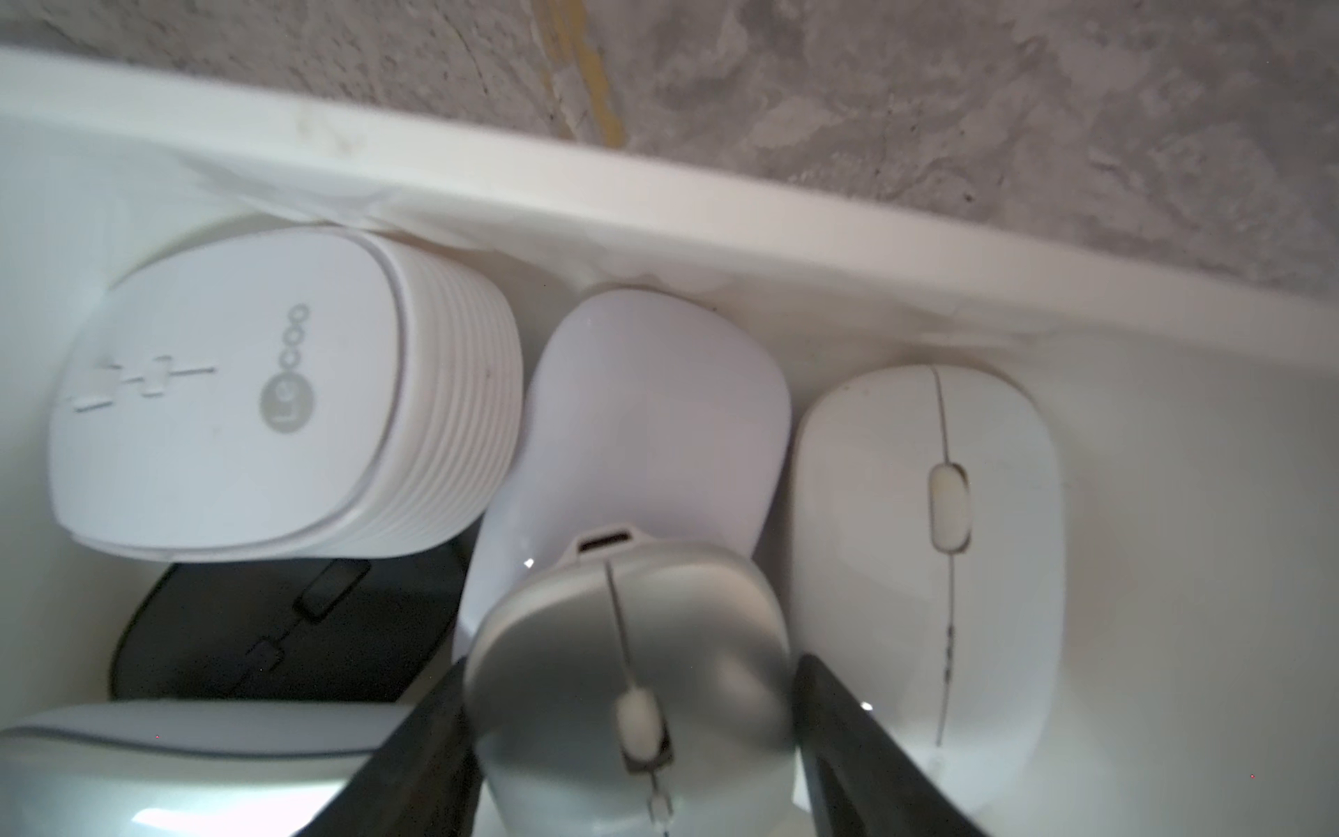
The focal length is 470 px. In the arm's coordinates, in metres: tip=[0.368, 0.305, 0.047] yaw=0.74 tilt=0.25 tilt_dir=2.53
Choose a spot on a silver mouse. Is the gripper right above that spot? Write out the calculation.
Silver mouse: pixel (549, 639)
Where the gripper would land: (646, 680)
Offset right in the image ≈ -0.014 m
Offset up in the image ≈ 0.023 m
Image right, in the arm's axes = (cos(yaw), sin(yaw)) = (cos(0.74), sin(0.74)) = (0.738, 0.674)
Image up, in the arm's axes = (-sin(yaw), cos(yaw)) = (-0.674, 0.738)
Move = offset right × image right + offset up × image up = -0.014 × (0.738, 0.674) + 0.023 × (-0.674, 0.738) = (-0.026, 0.008) m
Target = tip + move = (0.368, 0.305) + (-0.026, 0.008) = (0.342, 0.313) m
Length of the move = √((-0.026)² + 0.008²) = 0.027 m
Lined up (within 0.02 m)? 0.027 ≥ 0.02, so no
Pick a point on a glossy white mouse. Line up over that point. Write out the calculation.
Glossy white mouse: pixel (651, 404)
Where the gripper would land: (646, 680)
Offset right in the image ≈ 0.000 m
Offset up in the image ≈ 0.052 m
Image right, in the arm's axes = (cos(yaw), sin(yaw)) = (cos(0.74), sin(0.74)) = (0.738, 0.674)
Image up, in the arm's axes = (-sin(yaw), cos(yaw)) = (-0.674, 0.738)
Move = offset right × image right + offset up × image up = 0.000 × (0.738, 0.674) + 0.052 × (-0.674, 0.738) = (-0.035, 0.038) m
Target = tip + move = (0.368, 0.305) + (-0.035, 0.038) = (0.333, 0.343) m
Length of the move = √((-0.035)² + 0.038²) = 0.052 m
Lined up to begin with (within 0.02 m)? 0.052 ≥ 0.02, so no
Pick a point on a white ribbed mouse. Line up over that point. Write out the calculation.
White ribbed mouse: pixel (240, 404)
Where the gripper would land: (646, 680)
Offset right in the image ≈ -0.065 m
Offset up in the image ≈ 0.054 m
Image right, in the arm's axes = (cos(yaw), sin(yaw)) = (cos(0.74), sin(0.74)) = (0.738, 0.674)
Image up, in the arm's axes = (-sin(yaw), cos(yaw)) = (-0.674, 0.738)
Move = offset right × image right + offset up × image up = -0.065 × (0.738, 0.674) + 0.054 × (-0.674, 0.738) = (-0.084, -0.004) m
Target = tip + move = (0.368, 0.305) + (-0.084, -0.004) = (0.284, 0.301) m
Length of the move = √((-0.084)² + (-0.004)²) = 0.084 m
Lined up to begin with (within 0.02 m)? 0.084 ≥ 0.02, so no
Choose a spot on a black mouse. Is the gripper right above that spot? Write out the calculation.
Black mouse: pixel (289, 623)
Where the gripper would land: (646, 680)
Offset right in the image ≈ -0.077 m
Offset up in the image ≈ 0.006 m
Image right, in the arm's axes = (cos(yaw), sin(yaw)) = (cos(0.74), sin(0.74)) = (0.738, 0.674)
Image up, in the arm's axes = (-sin(yaw), cos(yaw)) = (-0.674, 0.738)
Move = offset right × image right + offset up × image up = -0.077 × (0.738, 0.674) + 0.006 × (-0.674, 0.738) = (-0.061, -0.047) m
Target = tip + move = (0.368, 0.305) + (-0.061, -0.047) = (0.307, 0.258) m
Length of the move = √((-0.061)² + (-0.047)²) = 0.077 m
Lined up (within 0.02 m)? 0.077 ≥ 0.02, so no
